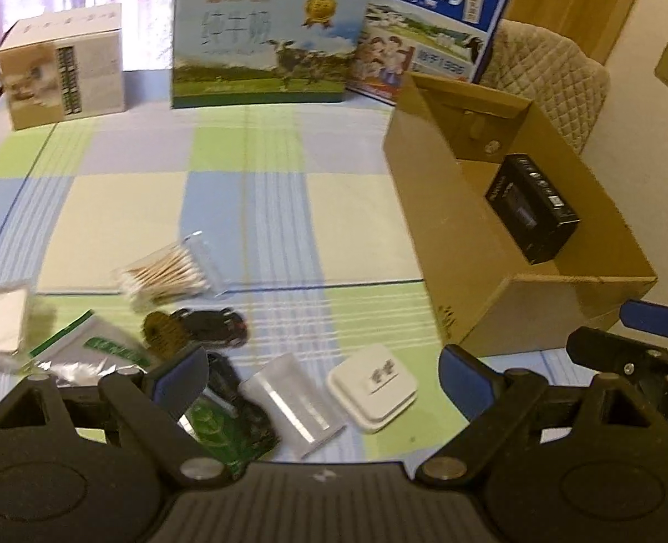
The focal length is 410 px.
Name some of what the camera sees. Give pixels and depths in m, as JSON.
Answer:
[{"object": "checked table", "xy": [248, 185], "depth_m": 0.479}]

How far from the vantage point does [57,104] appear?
454 mm

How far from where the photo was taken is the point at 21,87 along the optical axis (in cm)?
40.2

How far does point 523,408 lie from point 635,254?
41.2 cm

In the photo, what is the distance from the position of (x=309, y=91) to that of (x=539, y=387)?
0.607 metres

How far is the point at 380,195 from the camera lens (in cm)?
51.9

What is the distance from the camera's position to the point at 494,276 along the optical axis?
31.0 cm

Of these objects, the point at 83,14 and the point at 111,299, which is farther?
the point at 83,14

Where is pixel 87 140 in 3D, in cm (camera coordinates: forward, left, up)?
(46.8, 33.2, 17.3)

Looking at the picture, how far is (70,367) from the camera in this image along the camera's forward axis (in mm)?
261

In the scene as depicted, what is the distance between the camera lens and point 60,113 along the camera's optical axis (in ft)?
1.531

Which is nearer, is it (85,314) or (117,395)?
(117,395)

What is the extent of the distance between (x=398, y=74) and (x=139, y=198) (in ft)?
1.490

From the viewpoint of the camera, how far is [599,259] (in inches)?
16.78

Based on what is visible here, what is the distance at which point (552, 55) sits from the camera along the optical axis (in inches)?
27.12

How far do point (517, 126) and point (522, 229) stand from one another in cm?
18.4

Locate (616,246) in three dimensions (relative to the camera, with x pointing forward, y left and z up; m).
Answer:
(0.397, -0.326, 0.025)

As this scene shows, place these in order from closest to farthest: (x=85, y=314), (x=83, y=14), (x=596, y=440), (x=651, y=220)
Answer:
(x=596, y=440), (x=85, y=314), (x=83, y=14), (x=651, y=220)
